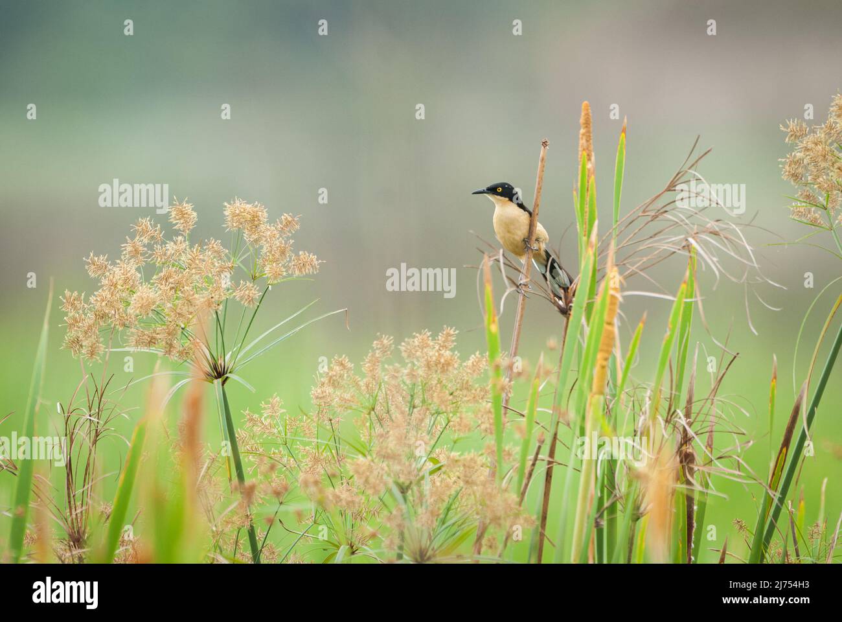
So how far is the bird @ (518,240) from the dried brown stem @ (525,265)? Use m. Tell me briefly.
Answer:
About 0.253 m apart.
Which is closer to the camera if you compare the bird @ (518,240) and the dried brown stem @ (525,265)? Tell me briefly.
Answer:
The dried brown stem.
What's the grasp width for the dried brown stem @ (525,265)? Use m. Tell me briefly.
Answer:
Looks like 0.009 m.
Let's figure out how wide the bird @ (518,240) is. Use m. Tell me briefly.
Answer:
It measures about 0.064 m.
